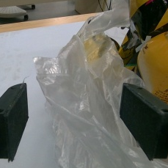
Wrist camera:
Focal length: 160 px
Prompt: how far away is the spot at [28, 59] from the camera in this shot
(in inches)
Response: 12.5 inches or so.

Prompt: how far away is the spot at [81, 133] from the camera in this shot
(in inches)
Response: 5.8 inches or so.

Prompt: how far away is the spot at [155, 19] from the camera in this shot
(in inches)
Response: 7.2 inches or so.

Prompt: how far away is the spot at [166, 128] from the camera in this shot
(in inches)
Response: 2.9 inches or so.

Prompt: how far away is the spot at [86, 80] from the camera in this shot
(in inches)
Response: 6.4 inches or so.

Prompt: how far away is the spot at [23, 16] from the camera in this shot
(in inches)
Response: 69.1 inches or so.

